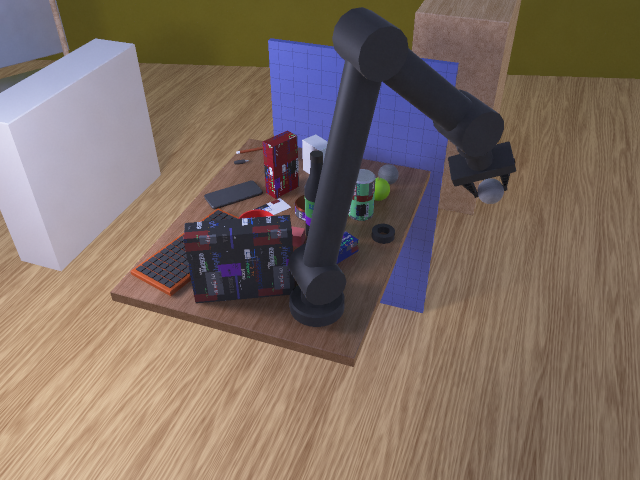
Tell me if the box at (239,258) is nearer to the camera than 0.65 m. Return a boolean. false
please estimate depth for the card at (274,206)
Round it. 1.6 m
Tell me the distance from the camera to the can at (363,196). Round it. 1.5 m
distance camera the spot at pixel (281,351)
Round it. 2.3 m
ok so the spot at pixel (81,3) and the spot at pixel (229,250), which one is further away from the camera in this shot the spot at pixel (81,3)
Need to know the nearer one: the spot at pixel (397,174) or the spot at pixel (264,247). the spot at pixel (264,247)
At what distance from the camera does the spot at pixel (255,228) appear? Round it. 1.3 m
The spot at pixel (352,10) closer than 0.7 m to the lens? Return a boolean. false
